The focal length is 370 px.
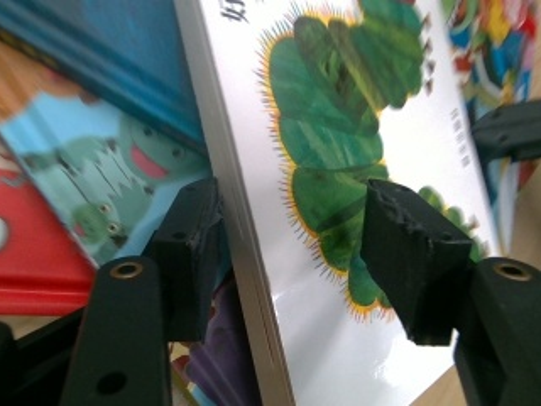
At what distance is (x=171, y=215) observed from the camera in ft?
0.256

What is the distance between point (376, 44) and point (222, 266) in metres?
0.091

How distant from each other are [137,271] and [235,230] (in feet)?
0.092

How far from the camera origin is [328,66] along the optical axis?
106 mm

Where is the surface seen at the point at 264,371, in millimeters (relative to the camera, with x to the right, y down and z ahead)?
(-2, 43, 93)

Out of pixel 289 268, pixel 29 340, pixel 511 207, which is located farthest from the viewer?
pixel 511 207

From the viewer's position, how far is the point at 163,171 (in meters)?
0.108

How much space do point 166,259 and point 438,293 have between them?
0.054 m

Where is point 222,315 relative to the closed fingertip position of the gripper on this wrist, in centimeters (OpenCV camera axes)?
(-2.1, 2.9, 0.2)

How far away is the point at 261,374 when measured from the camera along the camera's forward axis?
0.095 metres

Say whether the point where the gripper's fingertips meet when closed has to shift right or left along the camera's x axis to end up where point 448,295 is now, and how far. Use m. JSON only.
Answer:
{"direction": "right", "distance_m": 0.030}

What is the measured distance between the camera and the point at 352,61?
0.376 feet

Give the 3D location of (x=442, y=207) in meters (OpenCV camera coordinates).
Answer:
(0.068, 0.002, 0.147)

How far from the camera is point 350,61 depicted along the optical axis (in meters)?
0.114

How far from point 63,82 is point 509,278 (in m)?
0.112

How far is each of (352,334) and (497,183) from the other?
0.513ft

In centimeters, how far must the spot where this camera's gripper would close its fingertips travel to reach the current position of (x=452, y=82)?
11.4

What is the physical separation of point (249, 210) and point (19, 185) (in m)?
0.064

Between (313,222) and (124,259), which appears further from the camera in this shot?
(313,222)

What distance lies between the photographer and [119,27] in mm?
97

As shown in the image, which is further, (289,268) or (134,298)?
(289,268)

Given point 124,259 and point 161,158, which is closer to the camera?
point 124,259

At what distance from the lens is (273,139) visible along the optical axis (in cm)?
9.2

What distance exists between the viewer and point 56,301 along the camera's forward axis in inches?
3.89

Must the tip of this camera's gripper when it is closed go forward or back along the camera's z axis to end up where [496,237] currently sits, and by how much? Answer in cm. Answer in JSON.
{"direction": "forward", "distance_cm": 6.9}

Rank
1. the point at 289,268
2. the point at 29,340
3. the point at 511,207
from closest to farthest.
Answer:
the point at 29,340, the point at 289,268, the point at 511,207

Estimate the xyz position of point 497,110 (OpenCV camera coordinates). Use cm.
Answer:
(10.5, -4.2, 17.2)
